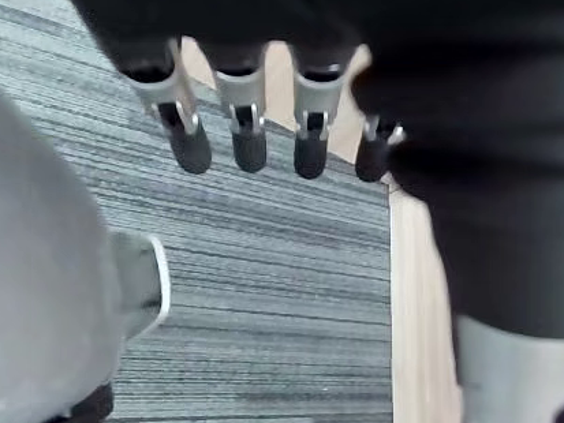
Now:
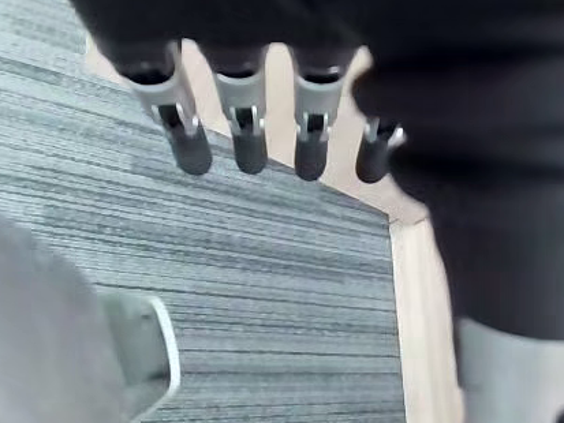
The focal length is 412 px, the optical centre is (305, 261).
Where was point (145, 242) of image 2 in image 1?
[140, 197]
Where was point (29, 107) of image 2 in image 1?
[29, 56]
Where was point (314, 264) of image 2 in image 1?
[310, 229]
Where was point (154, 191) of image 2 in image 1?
[151, 148]
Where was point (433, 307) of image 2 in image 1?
[426, 277]
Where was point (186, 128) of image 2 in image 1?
on the gripper
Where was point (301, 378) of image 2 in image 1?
[290, 339]
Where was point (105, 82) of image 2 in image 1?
hidden
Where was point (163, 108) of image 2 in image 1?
on the gripper
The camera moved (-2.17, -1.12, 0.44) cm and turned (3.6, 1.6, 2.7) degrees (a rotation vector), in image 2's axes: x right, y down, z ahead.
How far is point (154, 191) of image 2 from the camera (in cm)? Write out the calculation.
Match in image 1: (151, 148)
Lens distortion: small
With the camera's turn undone = (151, 148) rotated by (-3.6, -1.6, -2.7) degrees = (136, 182)
Parallax in x = 136 - 154 = -18 px
Pixels from centre = 136 - 305 = -169 px
Depth = (focal length * move right - pixels from centre * move ahead) / parallax = (412 * (-2.17) - (-169) * 0.44) / (-18) = (-894.04 - (-74.36)) / (-18) = -819.68 / (-18) = 45.5 cm
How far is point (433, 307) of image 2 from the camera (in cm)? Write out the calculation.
Match in image 1: (426, 277)
Lens distortion: small
With the camera's turn undone = (426, 277) rotated by (-3.6, -1.6, -2.7) degrees = (415, 297)
Parallax in x = 415 - 433 = -18 px
Pixels from centre = 415 - 305 = 110 px
Depth = (focal length * move right - pixels from centre * move ahead) / parallax = (412 * (-2.17) - 110 * 0.44) / (-18) = (-894.04 - 48.4) / (-18) = -942.44 / (-18) = 52.4 cm
